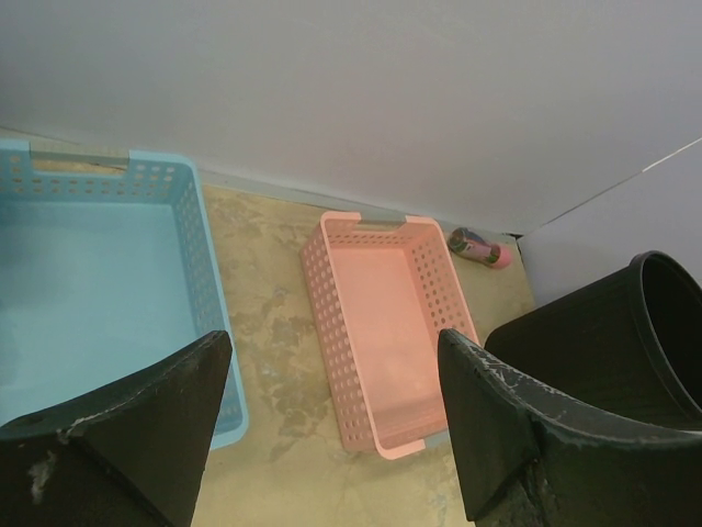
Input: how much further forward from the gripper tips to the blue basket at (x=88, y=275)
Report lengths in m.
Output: approx. 0.207 metres
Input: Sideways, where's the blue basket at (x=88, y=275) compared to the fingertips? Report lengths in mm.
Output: 266 millimetres to the left
